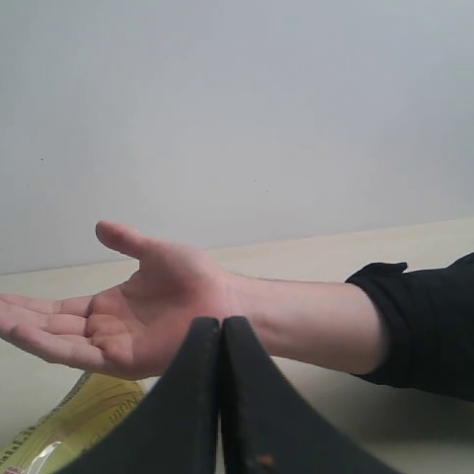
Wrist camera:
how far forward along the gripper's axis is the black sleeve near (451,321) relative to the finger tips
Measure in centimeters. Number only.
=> 16.1
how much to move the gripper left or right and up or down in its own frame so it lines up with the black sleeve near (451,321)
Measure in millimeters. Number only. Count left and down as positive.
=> -146, 93
